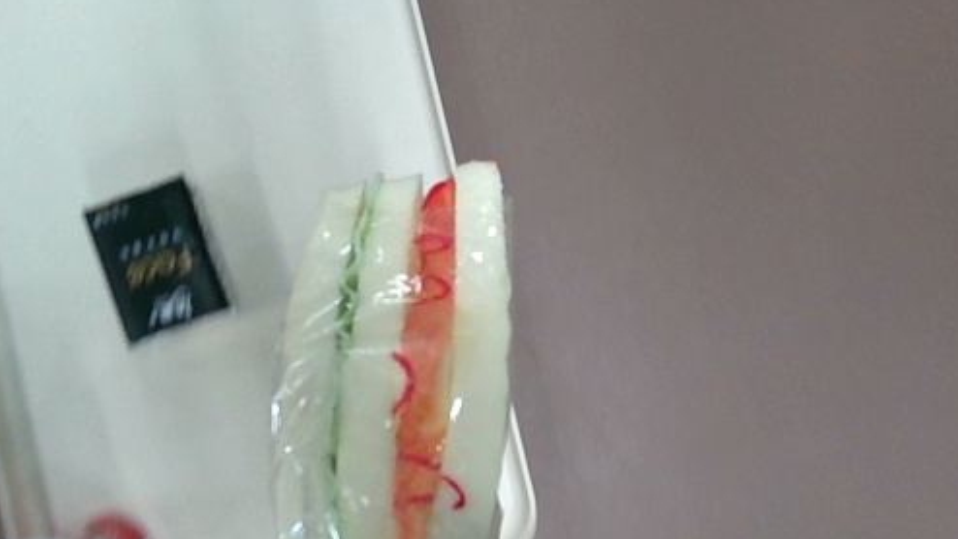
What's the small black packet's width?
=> Approximately 5 centimeters.
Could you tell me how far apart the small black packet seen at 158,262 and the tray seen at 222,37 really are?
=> Approximately 13 centimeters.
